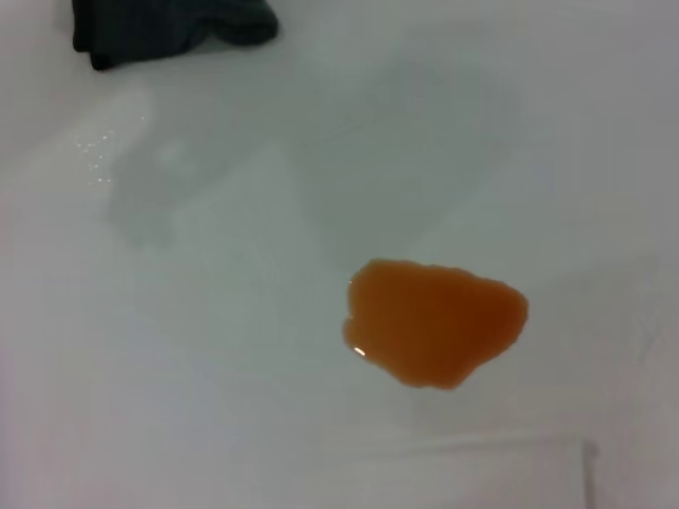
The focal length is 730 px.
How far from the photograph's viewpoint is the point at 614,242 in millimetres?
297

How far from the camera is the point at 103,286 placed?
302 mm

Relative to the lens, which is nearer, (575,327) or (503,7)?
(575,327)

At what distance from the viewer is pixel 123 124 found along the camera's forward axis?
1.083ft

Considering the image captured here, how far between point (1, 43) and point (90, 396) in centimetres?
18.0

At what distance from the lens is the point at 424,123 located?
1.053 feet

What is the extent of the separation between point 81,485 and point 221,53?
0.639 ft

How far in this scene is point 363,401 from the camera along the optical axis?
0.918 feet

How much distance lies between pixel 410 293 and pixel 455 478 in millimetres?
71

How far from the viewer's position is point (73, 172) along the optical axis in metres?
0.323

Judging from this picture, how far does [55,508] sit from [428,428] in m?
0.141

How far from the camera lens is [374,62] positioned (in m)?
0.334

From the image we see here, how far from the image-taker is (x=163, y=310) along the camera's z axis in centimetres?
29.7

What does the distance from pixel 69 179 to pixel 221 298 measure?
0.293ft

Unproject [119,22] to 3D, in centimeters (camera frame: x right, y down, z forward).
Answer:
(-9.9, -10.4, 33.0)

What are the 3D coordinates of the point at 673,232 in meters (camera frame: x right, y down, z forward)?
(0.133, -0.009, 0.297)

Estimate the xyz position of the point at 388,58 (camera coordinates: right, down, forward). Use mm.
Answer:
(22, -89, 334)

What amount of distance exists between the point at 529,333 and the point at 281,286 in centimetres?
9.9

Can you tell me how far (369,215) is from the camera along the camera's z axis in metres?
0.307

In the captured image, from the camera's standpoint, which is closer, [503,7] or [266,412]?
[266,412]

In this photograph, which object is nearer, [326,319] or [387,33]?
[326,319]
